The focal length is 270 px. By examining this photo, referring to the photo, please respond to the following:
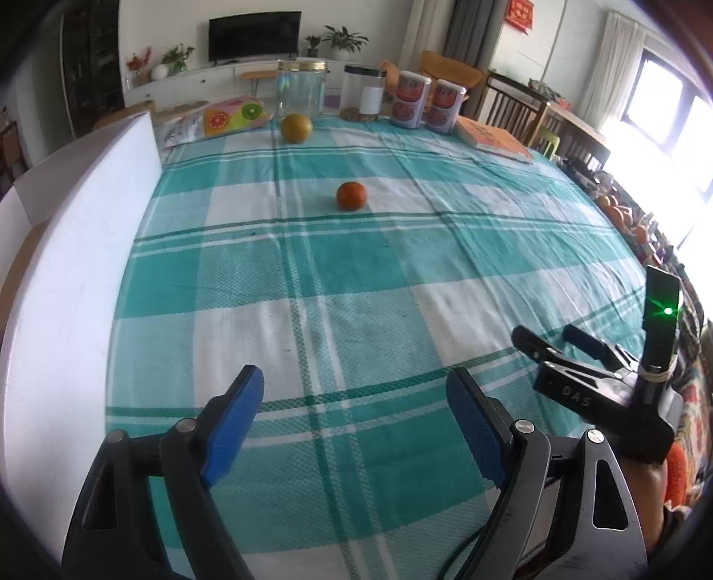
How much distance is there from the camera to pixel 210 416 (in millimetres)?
75

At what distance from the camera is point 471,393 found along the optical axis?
91 mm

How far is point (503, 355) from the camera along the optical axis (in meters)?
0.202

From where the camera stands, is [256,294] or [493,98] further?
[493,98]

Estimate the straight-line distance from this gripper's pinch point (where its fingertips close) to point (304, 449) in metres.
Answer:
0.066

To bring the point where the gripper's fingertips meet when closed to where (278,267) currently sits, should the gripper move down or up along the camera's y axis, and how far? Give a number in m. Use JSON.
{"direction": "up", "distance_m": 0.058}

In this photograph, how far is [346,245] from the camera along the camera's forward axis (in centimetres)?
24.8

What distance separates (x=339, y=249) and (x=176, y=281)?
0.484ft

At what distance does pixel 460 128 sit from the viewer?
49.9 centimetres

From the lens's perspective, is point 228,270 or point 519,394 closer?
point 519,394

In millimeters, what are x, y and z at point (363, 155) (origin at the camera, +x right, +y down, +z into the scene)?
(16, -203, 365)

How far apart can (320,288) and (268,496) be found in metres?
0.155

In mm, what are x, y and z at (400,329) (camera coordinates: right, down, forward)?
(36, 26, 205)

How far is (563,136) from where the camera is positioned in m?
2.054

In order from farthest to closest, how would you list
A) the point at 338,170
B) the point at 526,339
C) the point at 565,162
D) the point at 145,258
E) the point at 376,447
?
1. the point at 565,162
2. the point at 338,170
3. the point at 145,258
4. the point at 526,339
5. the point at 376,447

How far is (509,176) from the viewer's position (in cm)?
43.1

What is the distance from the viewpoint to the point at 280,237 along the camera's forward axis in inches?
9.59

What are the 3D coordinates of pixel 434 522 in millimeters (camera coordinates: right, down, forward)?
(51, 142, 123)

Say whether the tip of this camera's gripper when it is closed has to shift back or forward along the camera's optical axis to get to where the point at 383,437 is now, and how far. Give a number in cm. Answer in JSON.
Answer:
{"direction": "forward", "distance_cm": 2.6}

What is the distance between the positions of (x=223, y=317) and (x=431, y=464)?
17.8cm

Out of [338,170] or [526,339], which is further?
[338,170]

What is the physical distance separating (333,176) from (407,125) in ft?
0.921

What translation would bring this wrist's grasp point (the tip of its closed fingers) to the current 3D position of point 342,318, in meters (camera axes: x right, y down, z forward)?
(-0.007, -0.018, 0.073)

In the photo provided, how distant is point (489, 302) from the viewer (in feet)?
0.766

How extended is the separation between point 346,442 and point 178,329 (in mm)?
145

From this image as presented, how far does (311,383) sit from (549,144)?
2.491 metres

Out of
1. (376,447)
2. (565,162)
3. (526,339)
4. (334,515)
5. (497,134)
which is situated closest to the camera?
(334,515)
